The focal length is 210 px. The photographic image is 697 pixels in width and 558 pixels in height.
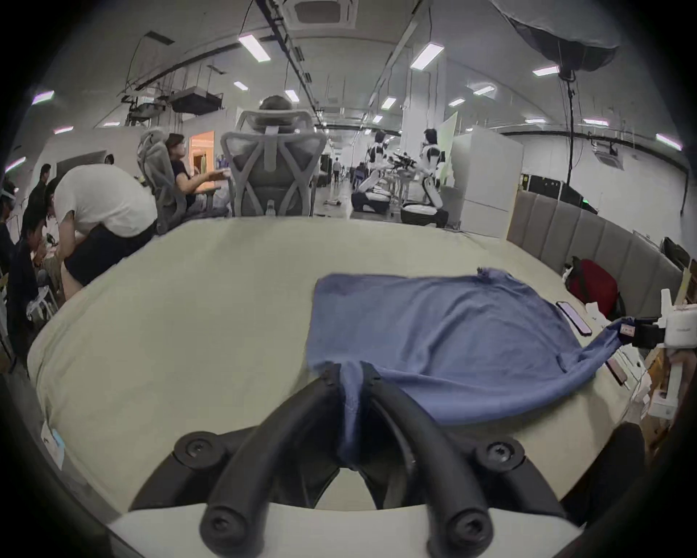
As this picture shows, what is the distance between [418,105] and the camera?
413.0 centimetres

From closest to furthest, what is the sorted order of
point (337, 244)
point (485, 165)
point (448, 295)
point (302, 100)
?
point (448, 295)
point (337, 244)
point (485, 165)
point (302, 100)

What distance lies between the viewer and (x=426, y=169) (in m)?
2.425

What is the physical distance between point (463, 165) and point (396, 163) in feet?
3.556

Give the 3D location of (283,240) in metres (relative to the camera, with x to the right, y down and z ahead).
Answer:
(-0.230, -0.136, 0.692)

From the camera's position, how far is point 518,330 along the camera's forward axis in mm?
338

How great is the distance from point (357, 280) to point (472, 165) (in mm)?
3108

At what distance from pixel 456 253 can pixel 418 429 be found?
0.779 m

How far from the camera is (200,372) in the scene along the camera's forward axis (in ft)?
0.724

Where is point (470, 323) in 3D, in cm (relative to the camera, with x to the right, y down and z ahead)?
(23.9, 8.7, 35.7)

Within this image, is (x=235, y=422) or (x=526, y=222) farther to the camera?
(x=526, y=222)

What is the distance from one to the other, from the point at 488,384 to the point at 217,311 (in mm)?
474

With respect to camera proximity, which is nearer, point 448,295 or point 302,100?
point 448,295

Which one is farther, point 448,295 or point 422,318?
point 448,295

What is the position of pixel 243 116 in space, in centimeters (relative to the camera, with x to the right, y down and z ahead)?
(-47.4, -72.8, 65.2)

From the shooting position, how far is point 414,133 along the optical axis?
458.3 cm

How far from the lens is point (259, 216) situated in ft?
3.252

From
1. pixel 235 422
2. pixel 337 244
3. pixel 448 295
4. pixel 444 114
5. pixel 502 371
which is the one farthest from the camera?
pixel 444 114

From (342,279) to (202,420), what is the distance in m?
0.368

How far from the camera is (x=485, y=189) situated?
2.511m

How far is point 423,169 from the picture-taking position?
2.427 meters

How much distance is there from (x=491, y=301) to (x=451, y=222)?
3.186m

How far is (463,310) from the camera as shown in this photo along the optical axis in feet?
1.269
